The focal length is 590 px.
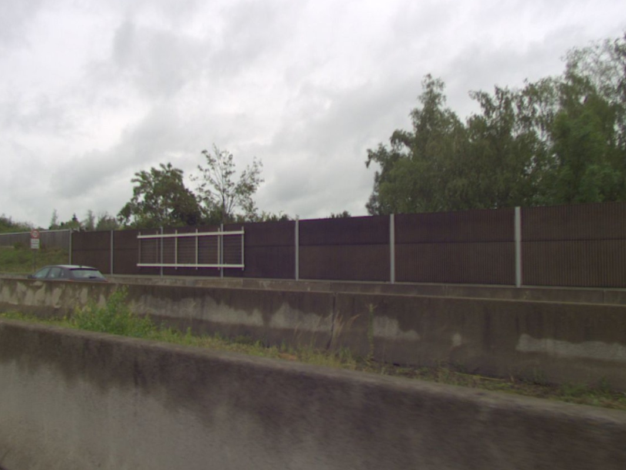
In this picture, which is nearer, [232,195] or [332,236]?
[332,236]

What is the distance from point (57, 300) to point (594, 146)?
28.3m

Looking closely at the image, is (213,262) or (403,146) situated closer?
(213,262)

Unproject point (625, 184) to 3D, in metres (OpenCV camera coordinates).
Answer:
(19.04, -2.98, 37.04)

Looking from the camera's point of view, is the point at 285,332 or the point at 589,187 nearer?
the point at 285,332

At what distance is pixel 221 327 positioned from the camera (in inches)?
420

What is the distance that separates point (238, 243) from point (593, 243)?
19182mm

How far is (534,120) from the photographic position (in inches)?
1726

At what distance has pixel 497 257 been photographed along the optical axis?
2538cm

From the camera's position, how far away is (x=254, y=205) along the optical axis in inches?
2185

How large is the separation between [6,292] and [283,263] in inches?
705

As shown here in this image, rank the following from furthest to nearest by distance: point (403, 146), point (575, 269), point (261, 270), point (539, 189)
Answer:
point (403, 146), point (539, 189), point (261, 270), point (575, 269)

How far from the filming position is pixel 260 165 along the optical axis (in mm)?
59979

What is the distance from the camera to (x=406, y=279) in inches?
1102

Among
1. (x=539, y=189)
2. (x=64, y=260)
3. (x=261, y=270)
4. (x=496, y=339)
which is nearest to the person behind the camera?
(x=496, y=339)

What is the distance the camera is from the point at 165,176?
197ft

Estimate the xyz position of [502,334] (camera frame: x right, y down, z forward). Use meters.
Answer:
(2.40, 1.23, 7.58)

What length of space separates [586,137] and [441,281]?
12.7 meters

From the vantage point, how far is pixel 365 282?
1159 inches

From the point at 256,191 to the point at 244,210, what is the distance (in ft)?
15.4

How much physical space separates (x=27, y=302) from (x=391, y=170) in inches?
1252

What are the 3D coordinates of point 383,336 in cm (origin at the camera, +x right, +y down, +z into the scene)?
(101, 143, 857)

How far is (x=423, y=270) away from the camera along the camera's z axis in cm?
2743
